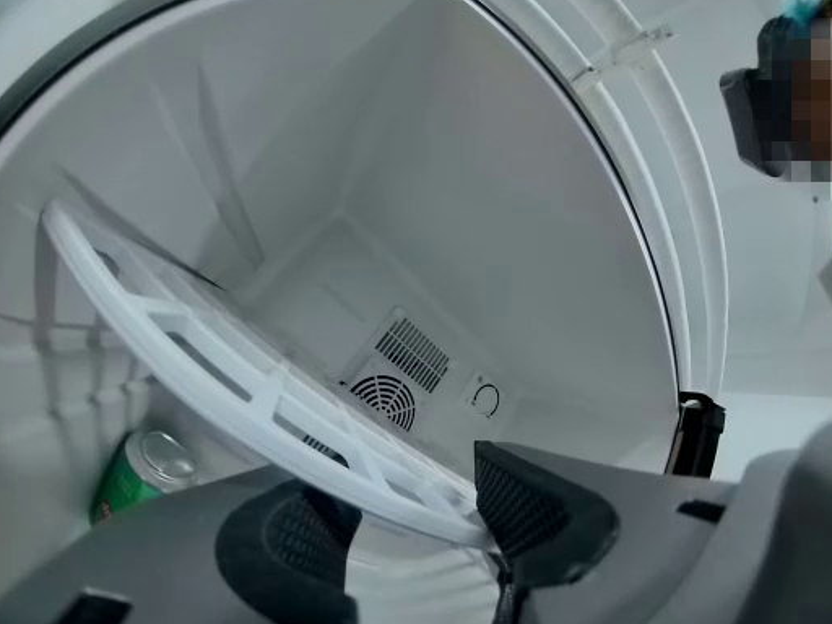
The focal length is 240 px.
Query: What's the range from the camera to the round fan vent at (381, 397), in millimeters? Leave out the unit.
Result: 228
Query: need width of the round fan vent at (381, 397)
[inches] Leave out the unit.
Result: 1.5
